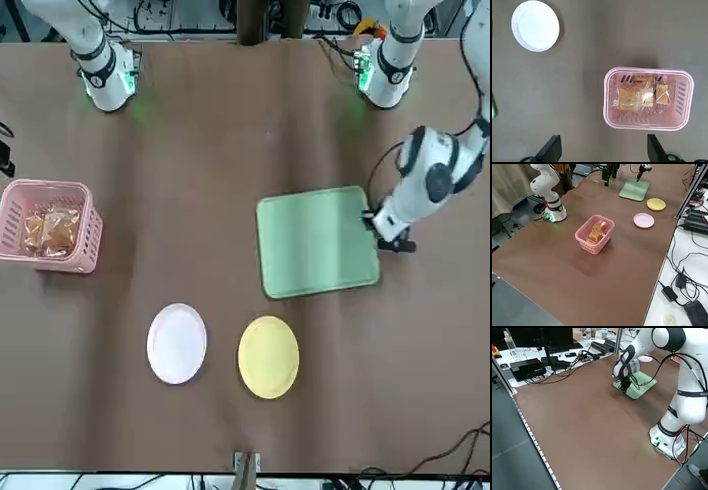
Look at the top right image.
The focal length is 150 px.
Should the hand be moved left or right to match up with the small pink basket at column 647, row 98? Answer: right
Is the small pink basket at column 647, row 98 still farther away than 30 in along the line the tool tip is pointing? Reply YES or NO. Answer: NO
